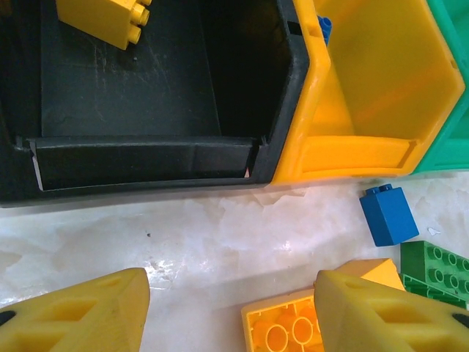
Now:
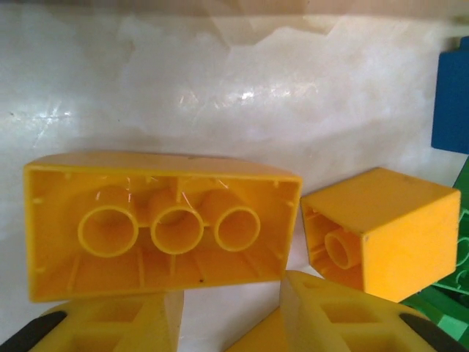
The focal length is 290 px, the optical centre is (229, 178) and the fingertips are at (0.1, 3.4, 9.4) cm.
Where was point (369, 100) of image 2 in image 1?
[333, 224]
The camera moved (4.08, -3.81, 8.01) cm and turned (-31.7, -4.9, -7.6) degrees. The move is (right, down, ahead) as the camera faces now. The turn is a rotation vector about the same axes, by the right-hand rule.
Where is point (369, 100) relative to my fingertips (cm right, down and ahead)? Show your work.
Same point in image 1: (333, 224)
Lens distortion: small, but there's too little parallax to triangulate reliably
Depth by eye ≈ 10.6 cm
Right of the camera = (x − centre x) × depth ÷ focal length = (369 − 229) × 10.6 ÷ 290 = 5.1 cm
Down from the camera = (y − centre y) × depth ÷ focal length = (100 − 178) × 10.6 ÷ 290 = -2.9 cm
From the fingertips = (right, down, depth) − fingertips = (5.1, -2.9, 10.6) − (0.1, 3.4, 9.4) = (5.0, -6.3, 1.2) cm
Between the fingers? no
